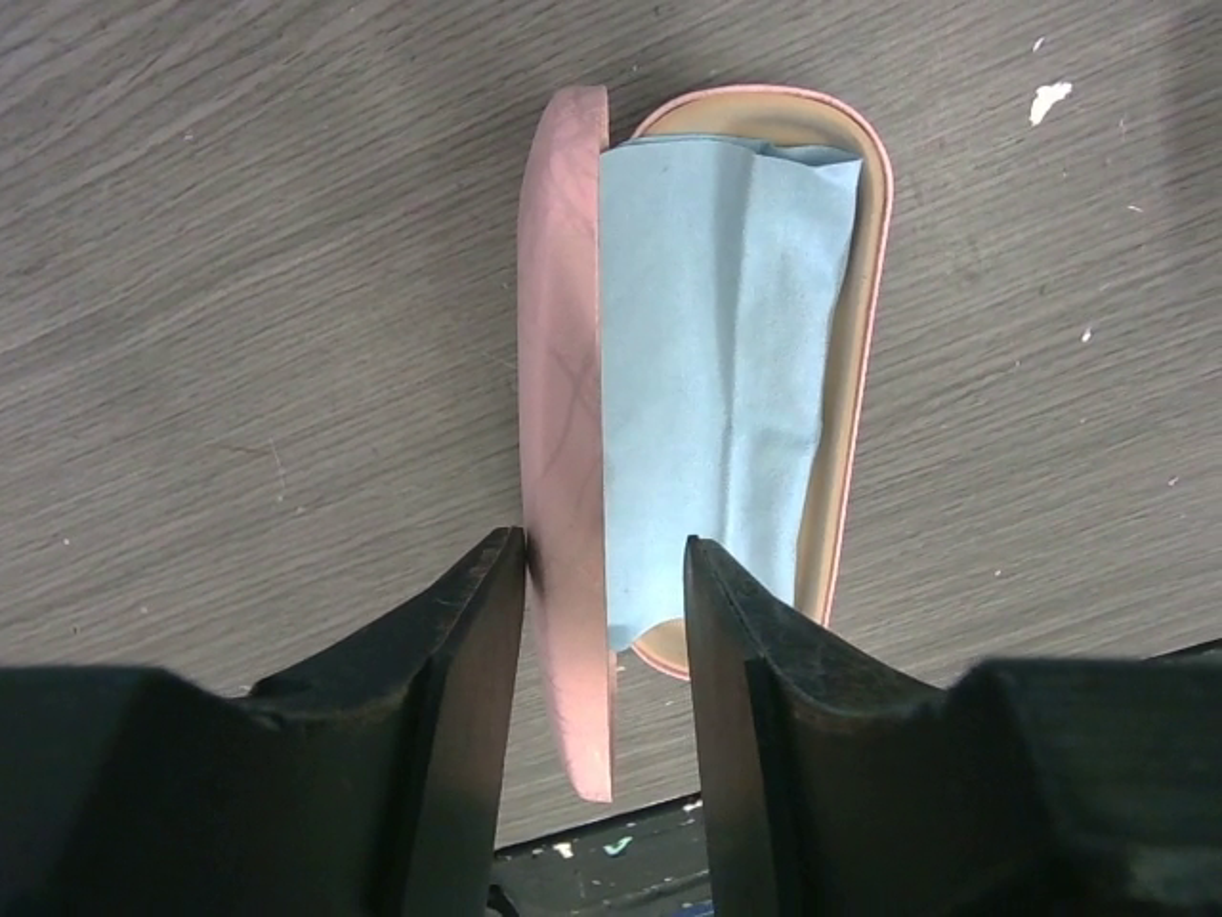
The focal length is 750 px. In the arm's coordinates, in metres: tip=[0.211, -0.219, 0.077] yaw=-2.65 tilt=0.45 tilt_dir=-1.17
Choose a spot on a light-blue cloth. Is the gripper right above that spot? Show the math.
Light-blue cloth: at (722, 230)
Where the gripper would land: (600, 546)
Error right in the picture ≈ 0.028 m
Error up in the picture ≈ 0.055 m
Picture right, in the arm's axes = (cos(yaw), sin(yaw)) = (cos(-2.65), sin(-2.65)) = (-0.882, -0.472)
Picture up, in the arm's axes = (-sin(yaw), cos(yaw)) = (0.472, -0.882)
Move = error right × picture right + error up × picture up = 0.028 × (-0.882, -0.472) + 0.055 × (0.472, -0.882) = (0.001, -0.062) m
New position = tip + move = (0.211, -0.219) + (0.001, -0.062) = (0.212, -0.281) m
Distance to move = √(0.001² + (-0.062)²) = 0.062 m
Lined up (within 0.02 m)? 0.062 ≥ 0.02, so no
